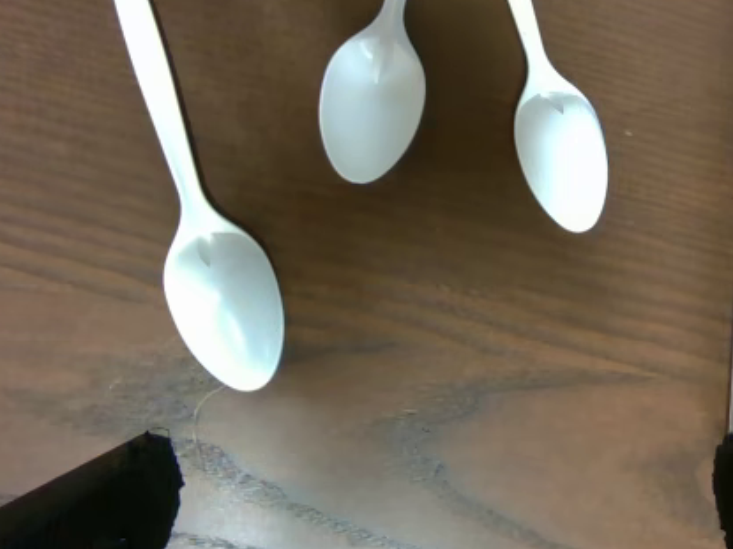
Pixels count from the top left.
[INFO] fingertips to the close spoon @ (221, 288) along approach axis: 10.3 centimetres.
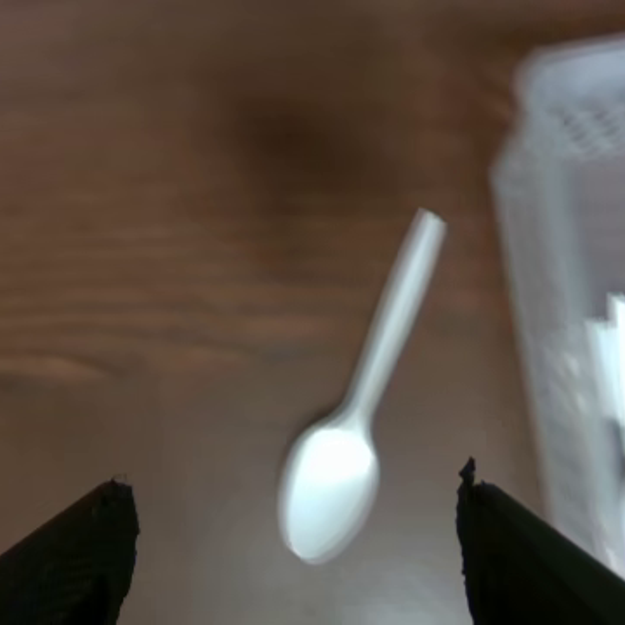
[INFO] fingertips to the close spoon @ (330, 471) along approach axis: 13.5 centimetres.
